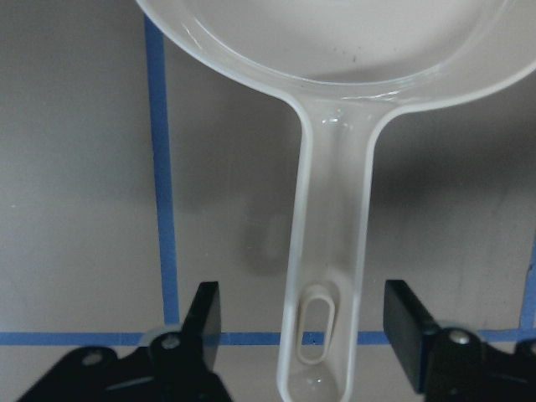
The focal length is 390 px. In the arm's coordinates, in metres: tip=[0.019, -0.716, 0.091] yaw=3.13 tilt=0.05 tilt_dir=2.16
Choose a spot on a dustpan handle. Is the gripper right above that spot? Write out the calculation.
Dustpan handle: pixel (326, 250)
Going straight down, the gripper lands at: (301, 284)
Gap right in the image ≈ 0.012 m
Gap up in the image ≈ 0.013 m
Image right, in the arm's axes = (cos(yaw), sin(yaw)) = (cos(3.13), sin(3.13)) = (-1.000, 0.012)
Image up, in the arm's axes = (-sin(yaw), cos(yaw)) = (-0.012, -1.000)
Move = gap right × image right + gap up × image up = 0.012 × (-1.000, 0.012) + 0.013 × (-0.012, -1.000) = (-0.012, -0.013) m
Target = tip + move = (0.019, -0.716) + (-0.012, -0.013) = (0.007, -0.729) m
Distance to move = √((-0.012)² + (-0.013)²) = 0.018 m
Lined up (within 0.02 m)? 0.018 < 0.02, so yes
